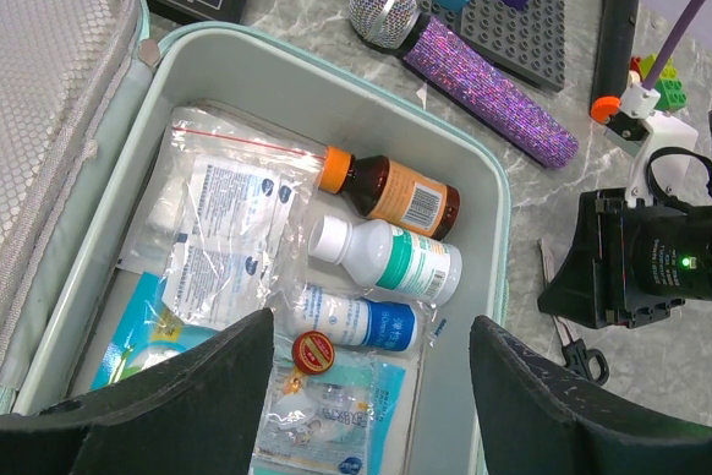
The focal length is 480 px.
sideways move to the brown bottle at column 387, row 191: right 0.002 m
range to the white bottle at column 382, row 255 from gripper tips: 0.159 m
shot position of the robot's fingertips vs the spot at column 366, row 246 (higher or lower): lower
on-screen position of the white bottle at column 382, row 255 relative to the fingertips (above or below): above
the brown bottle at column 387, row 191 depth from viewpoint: 0.320 m
